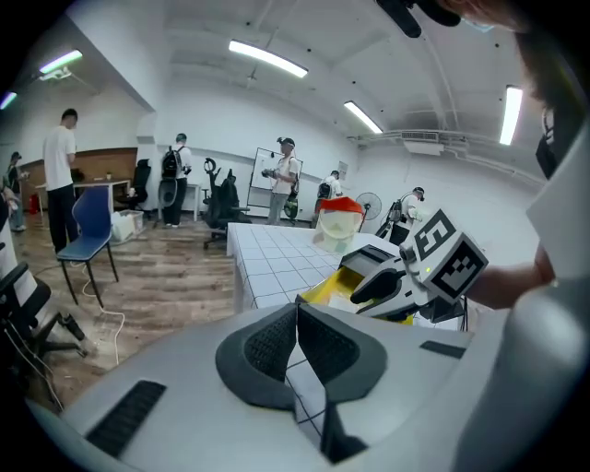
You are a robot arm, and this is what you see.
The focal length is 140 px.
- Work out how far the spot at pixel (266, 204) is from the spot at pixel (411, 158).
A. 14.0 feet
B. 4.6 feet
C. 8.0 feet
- A
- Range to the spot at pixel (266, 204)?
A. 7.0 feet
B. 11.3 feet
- B
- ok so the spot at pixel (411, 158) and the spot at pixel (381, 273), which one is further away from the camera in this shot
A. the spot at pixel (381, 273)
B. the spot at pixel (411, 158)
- B
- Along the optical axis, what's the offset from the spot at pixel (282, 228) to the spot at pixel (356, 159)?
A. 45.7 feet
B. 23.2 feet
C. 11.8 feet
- C
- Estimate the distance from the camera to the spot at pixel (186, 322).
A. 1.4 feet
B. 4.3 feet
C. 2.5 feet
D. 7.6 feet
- C
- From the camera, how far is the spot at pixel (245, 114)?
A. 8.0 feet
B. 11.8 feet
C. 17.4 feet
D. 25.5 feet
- A
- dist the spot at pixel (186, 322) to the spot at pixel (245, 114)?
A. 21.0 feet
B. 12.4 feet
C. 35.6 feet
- B
